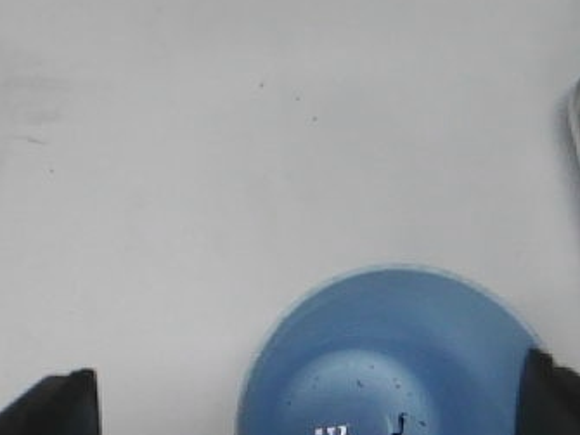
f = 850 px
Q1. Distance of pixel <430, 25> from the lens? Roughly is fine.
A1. I'd estimate 31 centimeters.

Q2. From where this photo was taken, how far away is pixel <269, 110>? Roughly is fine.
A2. Pixel <269, 110> sits about 29 centimeters away.

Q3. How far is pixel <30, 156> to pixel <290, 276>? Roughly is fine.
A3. That's roughly 9 centimeters.

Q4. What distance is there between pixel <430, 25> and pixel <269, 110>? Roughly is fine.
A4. About 7 centimeters, straight-line.

